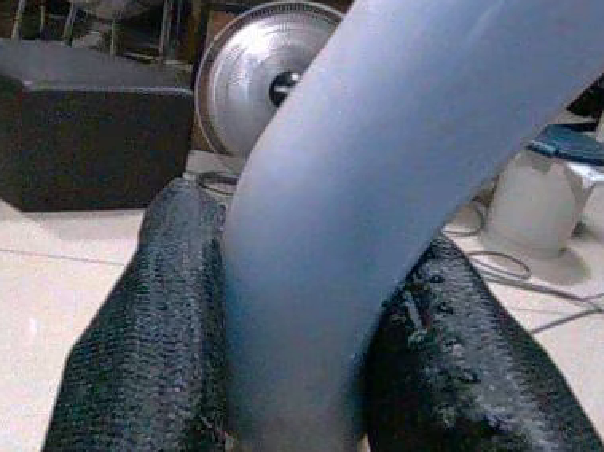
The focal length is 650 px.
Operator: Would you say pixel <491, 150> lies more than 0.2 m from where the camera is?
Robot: no
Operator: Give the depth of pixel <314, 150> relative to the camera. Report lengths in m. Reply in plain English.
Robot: Pixel <314, 150> lies at roughly 0.069 m from the camera.
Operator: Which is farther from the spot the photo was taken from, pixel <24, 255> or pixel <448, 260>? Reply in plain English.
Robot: Looking at pixel <24, 255> and pixel <448, 260>, the one further back is pixel <24, 255>.
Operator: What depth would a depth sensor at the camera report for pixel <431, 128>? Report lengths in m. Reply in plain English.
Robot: Pixel <431, 128> appears at a camera distance of 0.065 m.
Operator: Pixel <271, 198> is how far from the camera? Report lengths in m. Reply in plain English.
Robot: Pixel <271, 198> sits 0.072 m from the camera.
